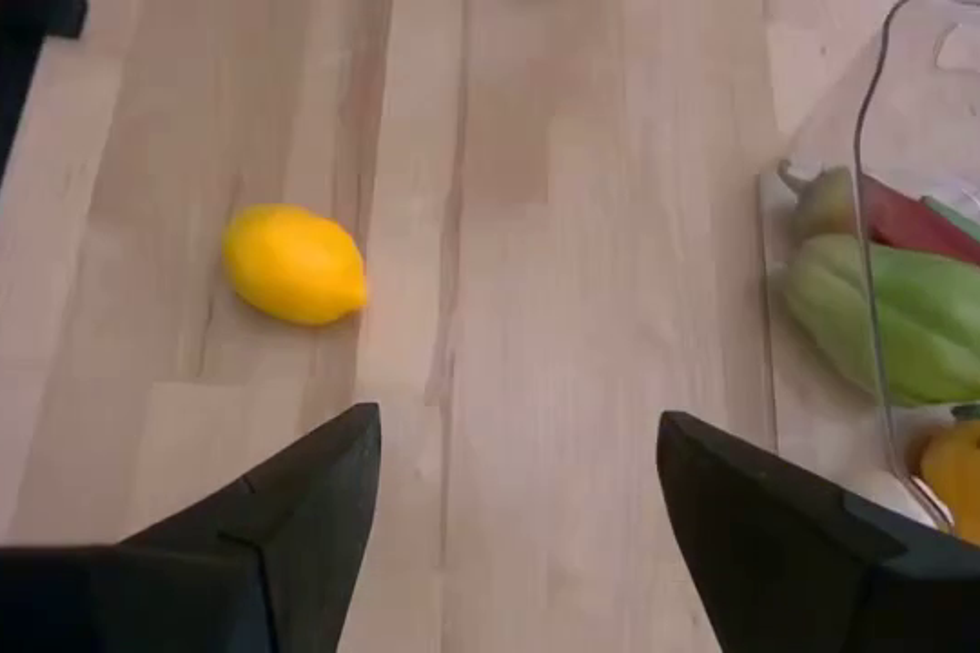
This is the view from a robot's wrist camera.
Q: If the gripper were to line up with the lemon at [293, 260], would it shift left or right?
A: Left
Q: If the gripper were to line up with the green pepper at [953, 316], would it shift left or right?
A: Right
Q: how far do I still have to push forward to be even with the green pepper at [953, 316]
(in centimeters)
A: Approx. 14.6 cm
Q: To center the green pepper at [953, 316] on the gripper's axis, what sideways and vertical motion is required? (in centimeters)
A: Right by 20.0 cm and down by 2.8 cm
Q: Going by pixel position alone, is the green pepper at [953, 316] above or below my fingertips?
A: Above
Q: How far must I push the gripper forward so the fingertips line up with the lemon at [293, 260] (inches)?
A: Approx. 5.8 in
